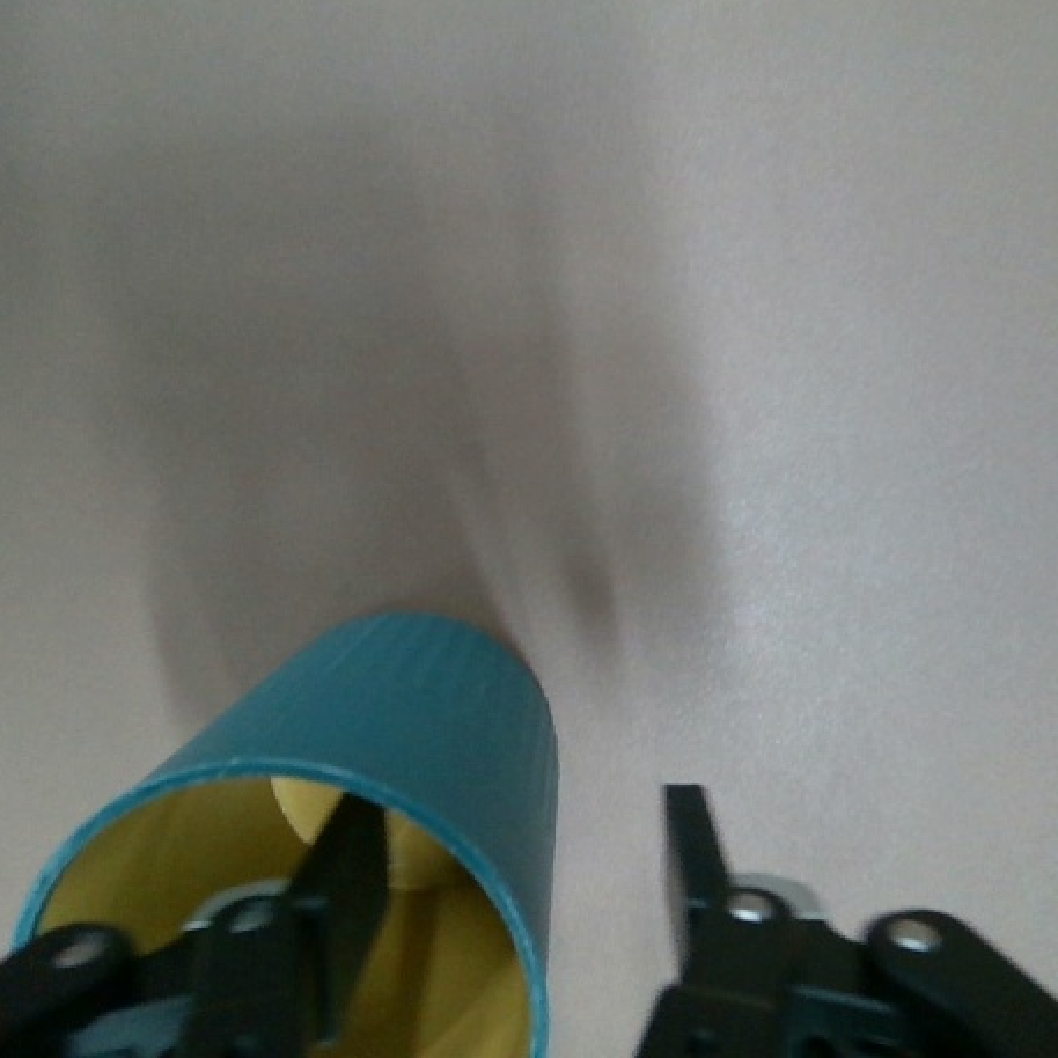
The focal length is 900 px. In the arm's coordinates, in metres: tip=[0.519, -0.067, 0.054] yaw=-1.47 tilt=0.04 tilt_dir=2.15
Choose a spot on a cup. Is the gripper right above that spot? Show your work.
Cup: pixel (427, 723)
Where the gripper would land: (523, 832)
Gap right in the picture: about -0.015 m
Gap up in the picture: about 0.025 m
Picture right, in the arm's axes = (cos(yaw), sin(yaw)) = (cos(-1.47), sin(-1.47)) = (0.101, -0.995)
Picture up, in the arm's axes = (-sin(yaw), cos(yaw)) = (0.995, 0.101)
Move = gap right * picture right + gap up * picture up = -0.015 * (0.101, -0.995) + 0.025 * (0.995, 0.101) = (0.023, 0.017) m
New position = tip + move = (0.519, -0.067) + (0.023, 0.017) = (0.542, -0.050) m
Distance to move = sqrt(0.023^2 + 0.017^2) = 0.029 m
Lined up (within 0.02 m)? 0.029 >= 0.02, so no
